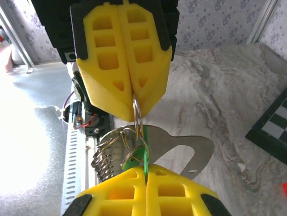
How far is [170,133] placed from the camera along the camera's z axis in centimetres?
48.4

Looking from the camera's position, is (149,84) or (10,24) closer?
(149,84)

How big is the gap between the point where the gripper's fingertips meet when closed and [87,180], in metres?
0.363

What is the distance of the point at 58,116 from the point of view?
529 mm

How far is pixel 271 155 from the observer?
1.438ft

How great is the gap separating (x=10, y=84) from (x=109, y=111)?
70.8 centimetres

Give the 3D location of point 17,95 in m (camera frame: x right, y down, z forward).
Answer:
(-0.431, -0.044, 0.590)

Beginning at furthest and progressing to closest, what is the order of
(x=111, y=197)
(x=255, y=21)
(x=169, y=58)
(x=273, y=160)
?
(x=255, y=21) > (x=273, y=160) > (x=169, y=58) > (x=111, y=197)

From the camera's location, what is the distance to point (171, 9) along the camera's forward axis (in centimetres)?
13.8

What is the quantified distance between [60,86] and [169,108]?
387mm

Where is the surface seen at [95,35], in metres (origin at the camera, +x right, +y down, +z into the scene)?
(-0.026, -0.039, 0.092)

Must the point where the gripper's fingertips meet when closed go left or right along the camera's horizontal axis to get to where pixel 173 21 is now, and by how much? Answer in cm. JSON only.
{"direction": "right", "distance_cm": 2.2}

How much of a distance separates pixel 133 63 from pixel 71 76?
0.396 metres

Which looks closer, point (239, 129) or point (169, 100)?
point (239, 129)

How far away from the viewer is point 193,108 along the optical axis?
54.3 centimetres

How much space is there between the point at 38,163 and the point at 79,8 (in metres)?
0.448

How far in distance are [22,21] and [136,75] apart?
72.2 cm

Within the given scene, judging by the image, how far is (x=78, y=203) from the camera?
59 millimetres

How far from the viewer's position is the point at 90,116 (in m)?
0.516

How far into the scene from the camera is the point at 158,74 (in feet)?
0.295

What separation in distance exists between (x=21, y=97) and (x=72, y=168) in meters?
0.337

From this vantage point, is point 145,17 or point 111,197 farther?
point 145,17

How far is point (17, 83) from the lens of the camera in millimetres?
630

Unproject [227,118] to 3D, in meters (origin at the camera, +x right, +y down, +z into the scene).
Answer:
(0.248, 0.029, 0.517)

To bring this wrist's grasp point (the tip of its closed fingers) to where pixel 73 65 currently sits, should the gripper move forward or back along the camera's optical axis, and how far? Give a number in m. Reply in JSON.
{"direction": "forward", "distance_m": 0.316}

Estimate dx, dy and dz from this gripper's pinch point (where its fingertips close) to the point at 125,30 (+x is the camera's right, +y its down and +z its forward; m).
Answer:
(-0.011, -0.077, 0.001)

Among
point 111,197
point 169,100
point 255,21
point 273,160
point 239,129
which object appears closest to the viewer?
point 111,197
